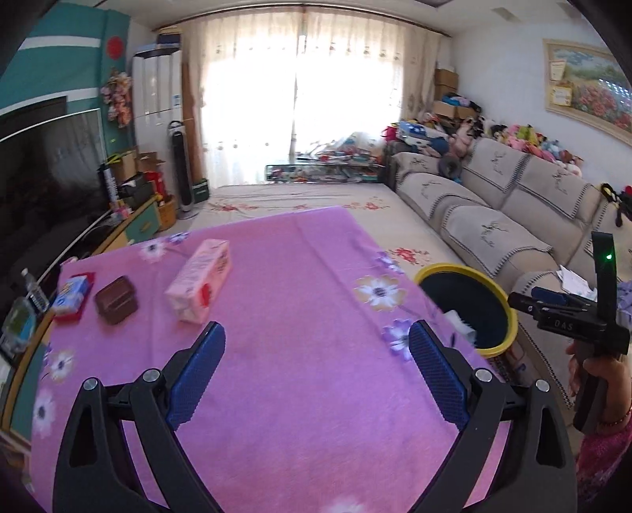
Out of the spot at (400, 150) and the spot at (283, 137), which one is the farther away? -> the spot at (283, 137)
What's nearer the camera in this picture, the spot at (328, 343) or the spot at (279, 158)? -> the spot at (328, 343)
how far away is the spot at (358, 397) from the camera in this shot -> roughly 0.208 m
i need the depth for the spot at (133, 354) -> roughly 0.220 m
Say how far the spot at (380, 408) is from the spot at (279, 158). -> roughly 2.817 m
What's the camera depth reading for the spot at (380, 408)? -> roughly 0.197 m
How far off is the spot at (400, 150) from the spot at (328, 343)? -> roughly 2.411 m
Give an estimate of the distance between the spot at (358, 397) and the spot at (283, 137). -> roughly 2.799 m
